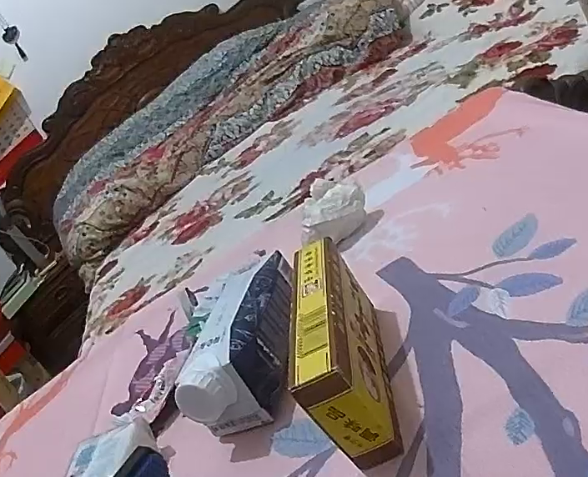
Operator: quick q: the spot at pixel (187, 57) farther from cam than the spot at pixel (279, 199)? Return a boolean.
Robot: True
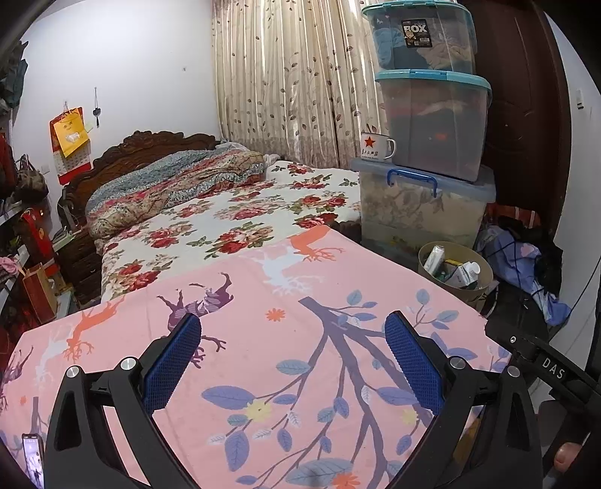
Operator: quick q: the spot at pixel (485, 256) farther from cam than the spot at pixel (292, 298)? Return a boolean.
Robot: True
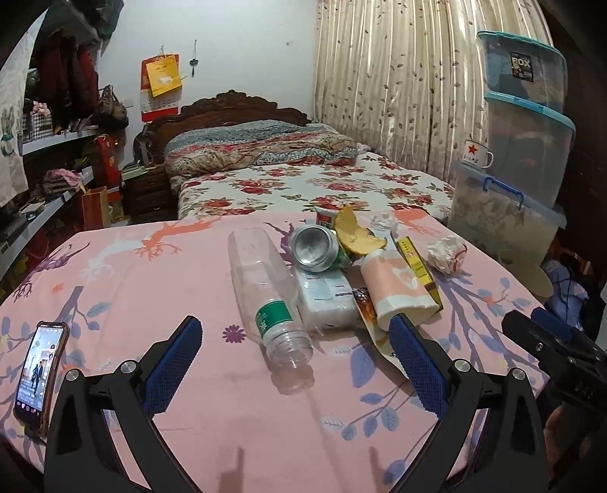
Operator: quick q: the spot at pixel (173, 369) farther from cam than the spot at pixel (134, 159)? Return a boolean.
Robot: False
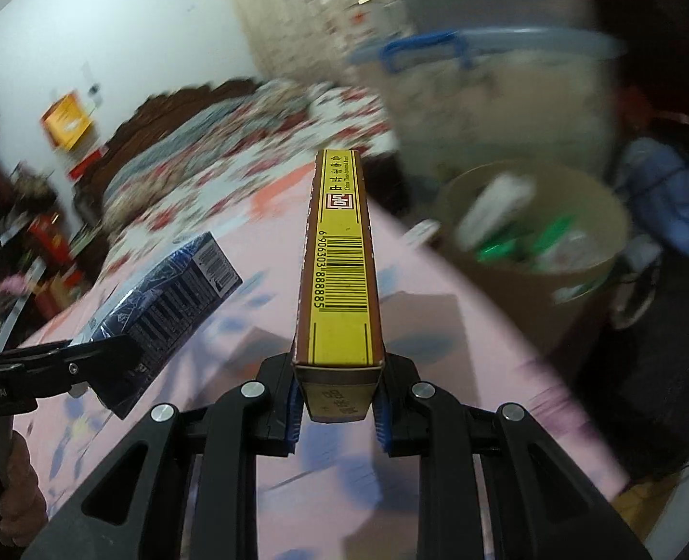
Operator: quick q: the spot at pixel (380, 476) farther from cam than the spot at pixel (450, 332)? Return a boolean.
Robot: False
